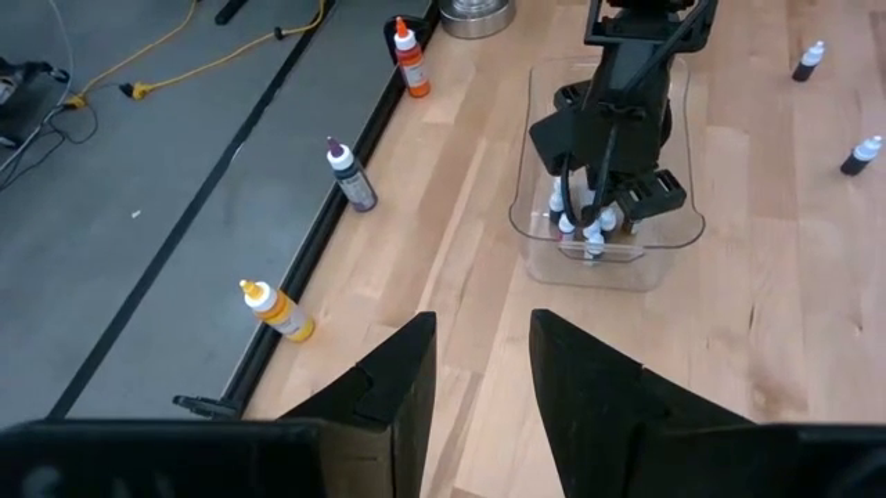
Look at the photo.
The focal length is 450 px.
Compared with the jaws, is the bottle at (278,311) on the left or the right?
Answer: Left.
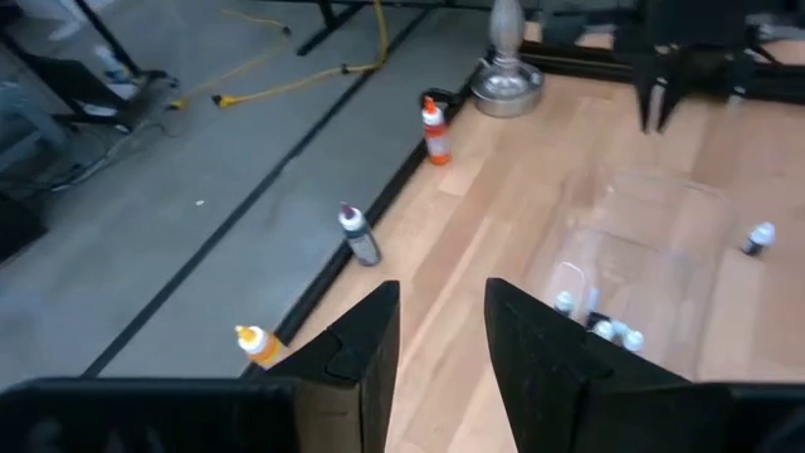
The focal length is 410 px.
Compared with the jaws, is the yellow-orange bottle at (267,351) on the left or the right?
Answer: Left.
